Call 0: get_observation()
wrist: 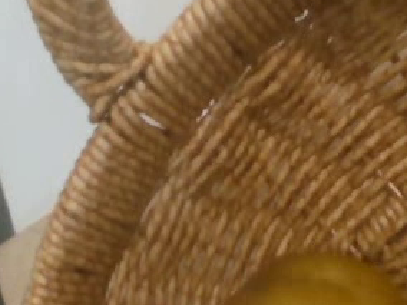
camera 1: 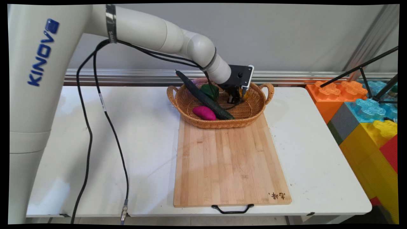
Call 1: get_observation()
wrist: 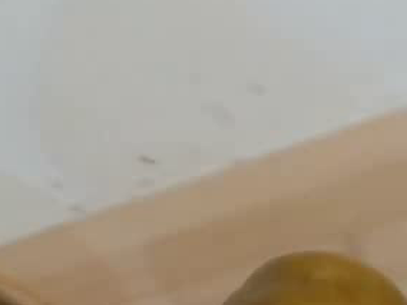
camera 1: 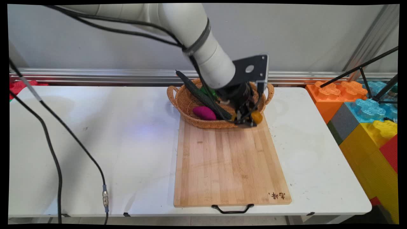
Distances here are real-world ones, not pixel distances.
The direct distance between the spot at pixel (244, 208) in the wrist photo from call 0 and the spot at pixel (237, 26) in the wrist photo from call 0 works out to 2 inches.
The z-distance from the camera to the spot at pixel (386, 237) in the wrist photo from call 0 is 9 inches.
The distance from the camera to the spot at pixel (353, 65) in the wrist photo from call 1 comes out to 15 inches.
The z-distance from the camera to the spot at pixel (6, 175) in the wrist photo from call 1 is 16 inches.
